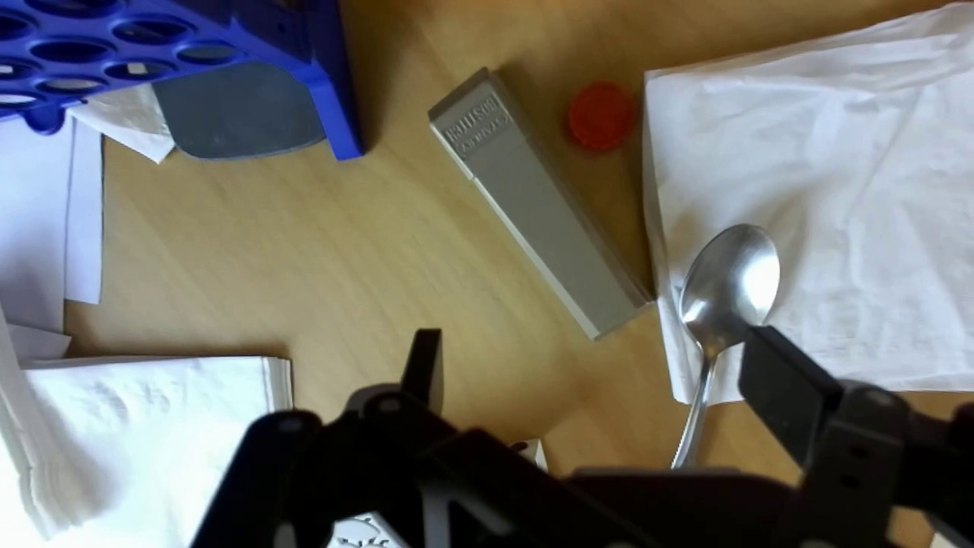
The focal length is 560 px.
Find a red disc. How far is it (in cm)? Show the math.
Position in the image: (600, 116)
Edge pixels: (584, 150), (618, 84)
Size in pixels = √((618 − 584)² + (150 − 84)²) = 74 px
Real size ≈ 3.4 cm
Depth = focal length × real size / size in pixels = 560 × 3.4 / 74 = 25.7 cm
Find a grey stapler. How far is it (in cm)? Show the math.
Position in the image: (536, 209)
Edge pixels: (455, 89), (621, 326)
Size in pixels = √((621 − 455)² + (326 − 89)²) = 289 px
Real size ≈ 12.4 cm
Depth = focal length × real size / size in pixels = 560 × 12.4 / 289 = 24.0 cm
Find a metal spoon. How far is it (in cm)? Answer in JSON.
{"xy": [726, 285], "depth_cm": 25.1}
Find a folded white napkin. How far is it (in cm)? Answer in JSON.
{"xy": [837, 189], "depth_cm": 25.2}
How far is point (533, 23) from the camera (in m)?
0.273
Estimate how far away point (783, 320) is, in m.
0.262
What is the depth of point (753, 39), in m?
0.258
